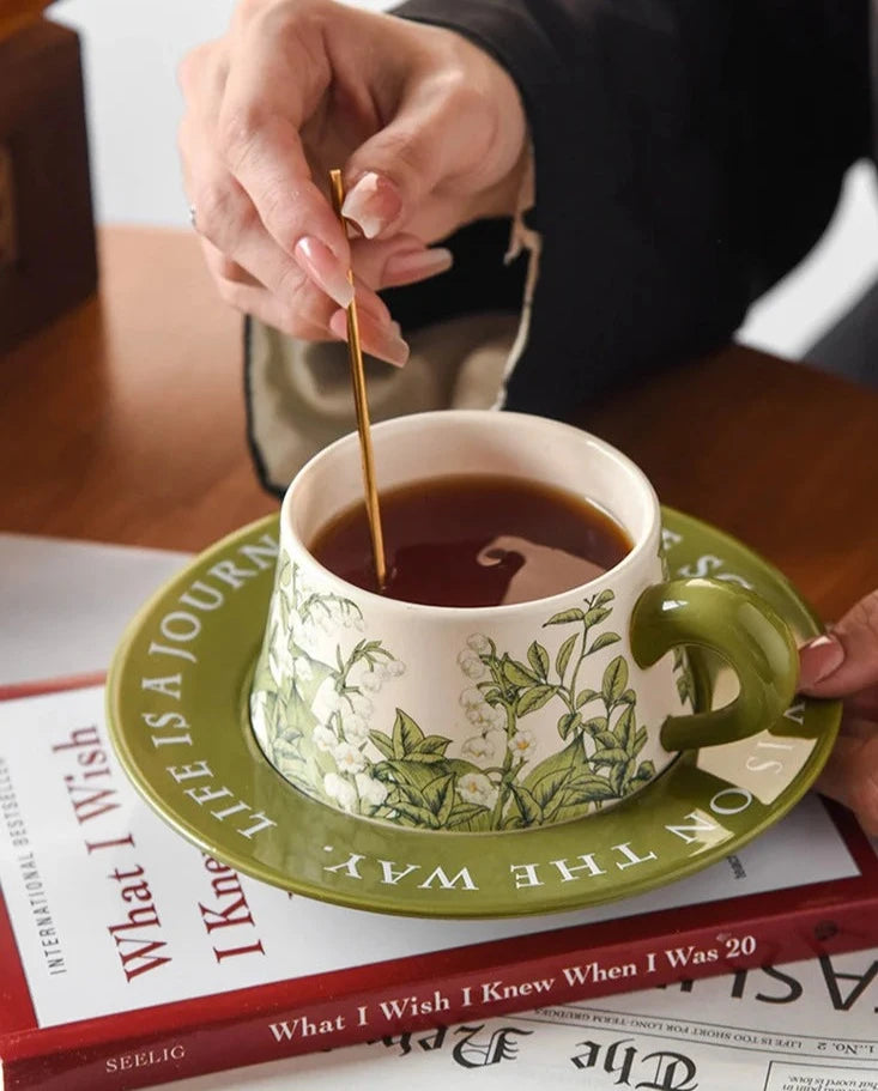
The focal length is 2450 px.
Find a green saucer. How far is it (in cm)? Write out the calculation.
Position in the image: (395, 862)
Edges: (114, 731), (803, 791)
Apparent size = √((803 - 114)² + (791 - 731)²) = 692 px
True size ≈ 15.0 cm
Depth = focal length × true size / apparent size = 2450 × 15.0 / 692 = 53.1 cm
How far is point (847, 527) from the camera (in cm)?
65.9
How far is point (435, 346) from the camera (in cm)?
68.6
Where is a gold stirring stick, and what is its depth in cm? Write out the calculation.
Position in the image: (362, 404)
Edges: (333, 170), (383, 587)
Apparent size = √((383 - 333)² + (587 - 170)²) = 420 px
True size ≈ 9.1 cm
Depth = focal length × true size / apparent size = 2450 × 9.1 / 420 = 53.1 cm
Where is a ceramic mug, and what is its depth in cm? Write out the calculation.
Position in the image: (500, 664)
Edges: (260, 654), (797, 659)
Apparent size = √((797 - 260)² + (659 - 654)²) = 537 px
True size ≈ 11.4 cm
Depth = focal length × true size / apparent size = 2450 × 11.4 / 537 = 52.0 cm
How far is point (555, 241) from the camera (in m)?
0.670
